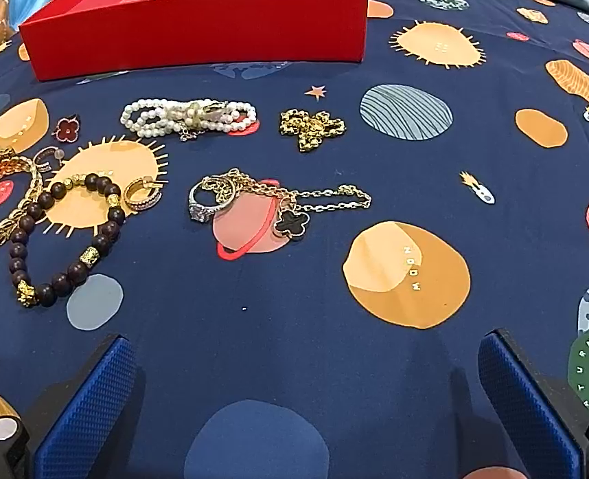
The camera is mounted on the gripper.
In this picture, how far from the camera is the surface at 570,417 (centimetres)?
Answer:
6.8
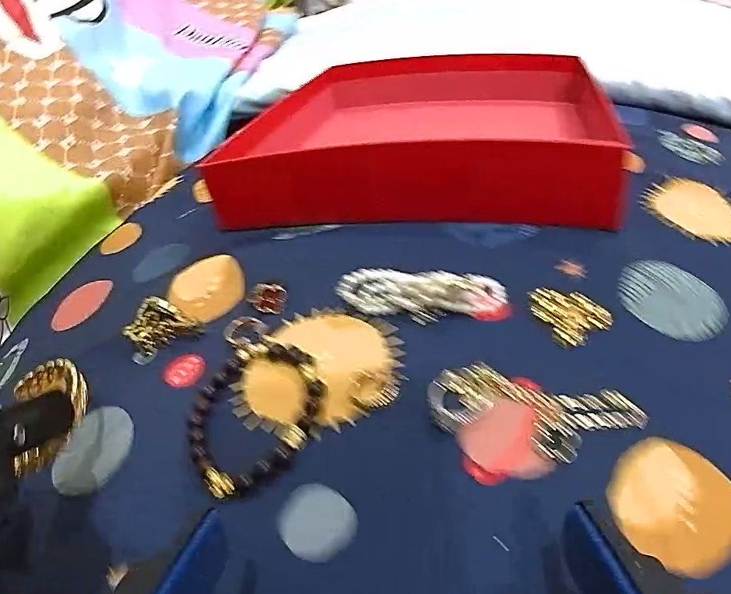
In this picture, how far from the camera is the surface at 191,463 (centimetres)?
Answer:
17.0
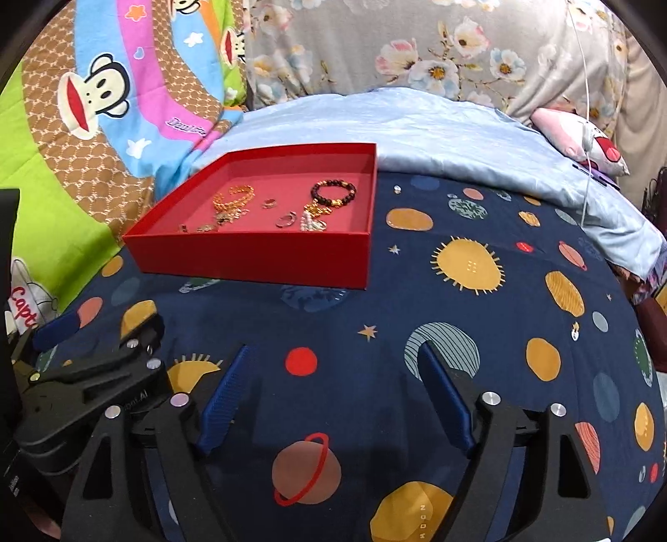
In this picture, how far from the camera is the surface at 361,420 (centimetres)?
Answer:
12.4
